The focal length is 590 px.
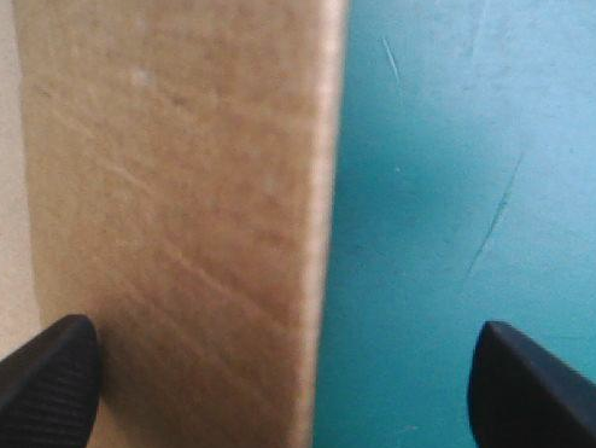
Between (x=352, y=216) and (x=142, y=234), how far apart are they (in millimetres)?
83

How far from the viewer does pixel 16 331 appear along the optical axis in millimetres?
200

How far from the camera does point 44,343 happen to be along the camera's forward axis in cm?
10.3

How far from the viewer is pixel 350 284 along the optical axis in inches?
7.37

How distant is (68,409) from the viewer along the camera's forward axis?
0.348ft

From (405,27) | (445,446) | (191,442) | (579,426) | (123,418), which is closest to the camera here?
(579,426)

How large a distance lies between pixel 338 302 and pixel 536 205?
0.065m

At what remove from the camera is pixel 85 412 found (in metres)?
0.114

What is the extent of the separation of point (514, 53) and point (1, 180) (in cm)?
15.6

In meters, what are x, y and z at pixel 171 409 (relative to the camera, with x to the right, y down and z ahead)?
(-0.023, 0.034, 0.110)

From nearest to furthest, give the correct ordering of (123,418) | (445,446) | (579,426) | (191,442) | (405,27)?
(579,426) < (191,442) < (123,418) < (405,27) < (445,446)

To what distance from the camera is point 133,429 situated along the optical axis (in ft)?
0.415

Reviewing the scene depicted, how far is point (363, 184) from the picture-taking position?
0.177m

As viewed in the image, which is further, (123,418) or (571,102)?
(571,102)

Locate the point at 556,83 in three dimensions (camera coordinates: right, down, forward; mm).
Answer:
(70, -38, 164)

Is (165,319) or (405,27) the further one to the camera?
(405,27)

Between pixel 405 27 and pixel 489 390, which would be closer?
pixel 489 390

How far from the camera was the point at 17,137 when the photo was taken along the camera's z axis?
180 mm

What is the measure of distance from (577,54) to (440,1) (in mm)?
39

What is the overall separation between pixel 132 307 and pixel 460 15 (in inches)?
4.46

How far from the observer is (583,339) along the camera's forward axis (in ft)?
0.611

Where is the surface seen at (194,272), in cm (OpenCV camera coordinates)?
(-1.7, 0.8, 9.7)
